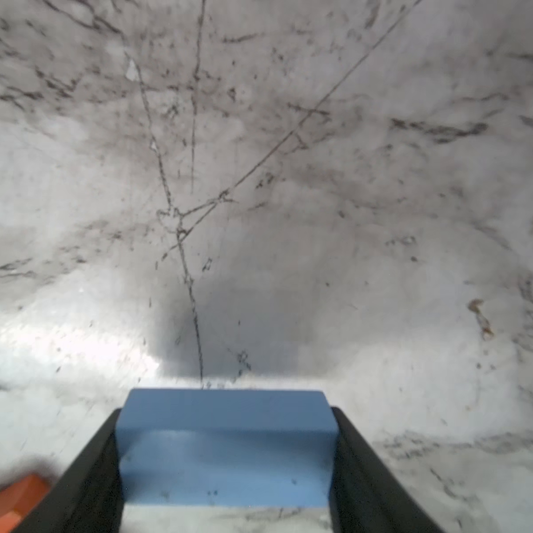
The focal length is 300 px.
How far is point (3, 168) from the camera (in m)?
0.09
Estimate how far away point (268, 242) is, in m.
0.10
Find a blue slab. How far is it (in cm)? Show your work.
Position in the image: (233, 448)
Opposite edges: (118, 446), (334, 449)
Apparent size = √((334 - 118)² + (449 - 446)²) = 216 px
Real size ≈ 5.9 cm
Depth = focal length · real size / apparent size = 300 · 5.9 / 216 = 8.2 cm
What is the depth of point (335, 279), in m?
0.11
